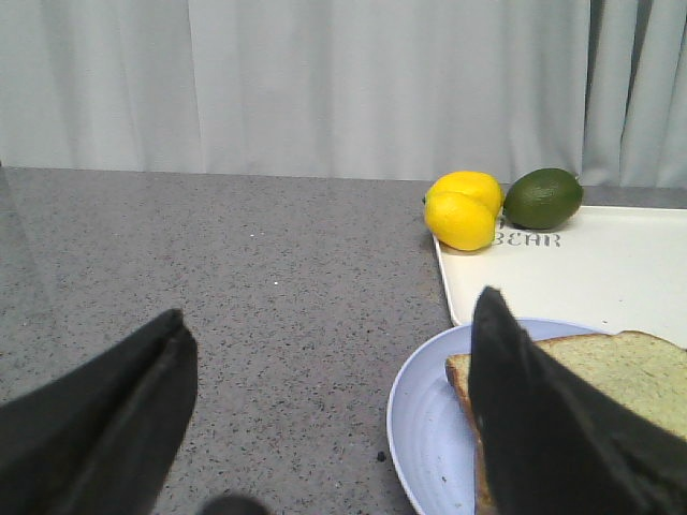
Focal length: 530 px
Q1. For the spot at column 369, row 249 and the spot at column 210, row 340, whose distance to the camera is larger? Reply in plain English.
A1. The spot at column 369, row 249.

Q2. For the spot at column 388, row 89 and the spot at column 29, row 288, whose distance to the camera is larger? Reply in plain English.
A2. The spot at column 388, row 89.

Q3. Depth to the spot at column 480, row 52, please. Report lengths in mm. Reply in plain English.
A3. About 649 mm from the camera.

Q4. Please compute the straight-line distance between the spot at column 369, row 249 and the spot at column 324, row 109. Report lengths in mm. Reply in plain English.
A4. Looks like 228 mm.

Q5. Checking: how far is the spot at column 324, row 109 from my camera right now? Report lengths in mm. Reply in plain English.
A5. 688 mm from the camera.

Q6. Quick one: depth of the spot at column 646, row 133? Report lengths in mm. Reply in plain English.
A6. The camera is 692 mm from the spot at column 646, row 133.

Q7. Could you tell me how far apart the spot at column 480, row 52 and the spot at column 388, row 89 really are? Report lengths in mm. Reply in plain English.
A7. Somewhere around 119 mm.

